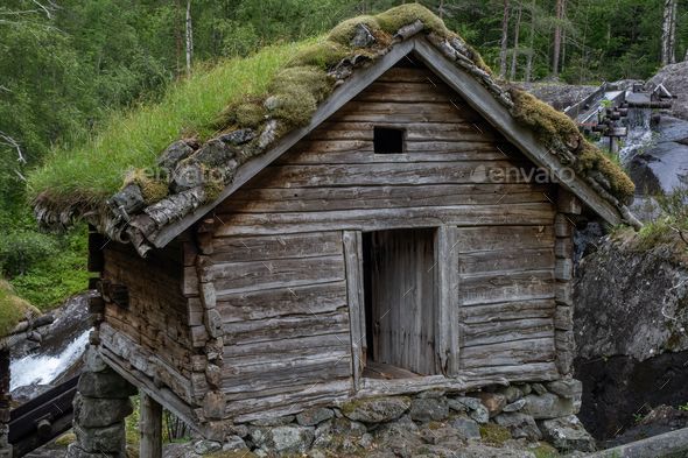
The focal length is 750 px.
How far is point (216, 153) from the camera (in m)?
5.77
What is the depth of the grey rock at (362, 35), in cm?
636.3
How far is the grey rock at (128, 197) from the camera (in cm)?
539.1
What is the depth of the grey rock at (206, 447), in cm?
627.7
